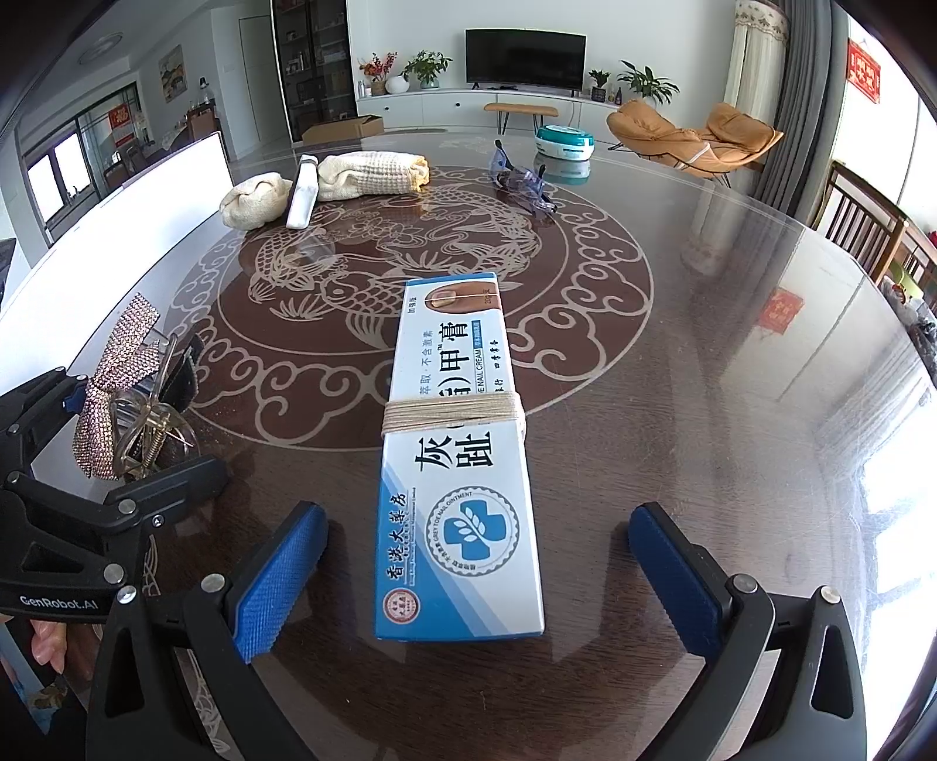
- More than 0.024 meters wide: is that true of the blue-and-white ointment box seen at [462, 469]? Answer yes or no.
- yes
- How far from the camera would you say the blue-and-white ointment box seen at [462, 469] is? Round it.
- I'd say 10 centimeters.
